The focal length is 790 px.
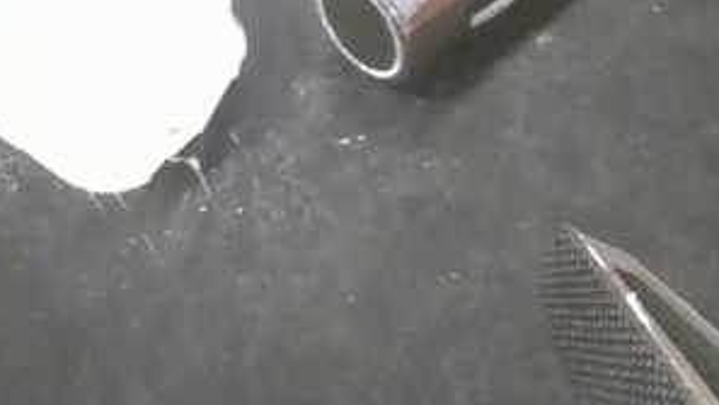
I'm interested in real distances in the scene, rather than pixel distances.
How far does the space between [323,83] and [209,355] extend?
11.0cm

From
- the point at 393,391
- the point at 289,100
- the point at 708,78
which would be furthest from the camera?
the point at 289,100

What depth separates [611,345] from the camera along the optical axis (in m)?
0.115

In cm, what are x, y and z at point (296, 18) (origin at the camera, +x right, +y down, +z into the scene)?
(-2.6, -7.1, 31.7)

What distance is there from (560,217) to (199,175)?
126mm

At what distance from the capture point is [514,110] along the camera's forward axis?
28.3 cm

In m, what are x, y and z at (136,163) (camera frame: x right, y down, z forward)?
(-0.084, -0.015, 0.292)

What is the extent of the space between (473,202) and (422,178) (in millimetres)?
19

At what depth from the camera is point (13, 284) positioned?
0.287m

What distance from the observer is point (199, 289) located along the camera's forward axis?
0.275 metres

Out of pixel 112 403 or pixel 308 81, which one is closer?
pixel 112 403

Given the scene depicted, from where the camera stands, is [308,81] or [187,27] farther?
[308,81]

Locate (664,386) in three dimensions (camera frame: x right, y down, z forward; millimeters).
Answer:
(36, 22, 101)

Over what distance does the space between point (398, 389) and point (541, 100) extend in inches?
4.24

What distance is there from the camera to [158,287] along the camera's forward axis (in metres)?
0.277

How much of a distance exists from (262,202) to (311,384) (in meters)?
0.070

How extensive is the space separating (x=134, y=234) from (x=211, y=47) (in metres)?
0.074

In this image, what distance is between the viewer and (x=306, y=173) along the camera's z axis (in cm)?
28.7

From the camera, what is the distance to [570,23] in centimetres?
29.3

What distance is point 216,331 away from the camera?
267mm

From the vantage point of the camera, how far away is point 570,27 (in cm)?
29.3

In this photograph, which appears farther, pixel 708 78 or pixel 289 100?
pixel 289 100

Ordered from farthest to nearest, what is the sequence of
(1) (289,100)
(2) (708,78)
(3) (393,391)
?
1. (1) (289,100)
2. (2) (708,78)
3. (3) (393,391)
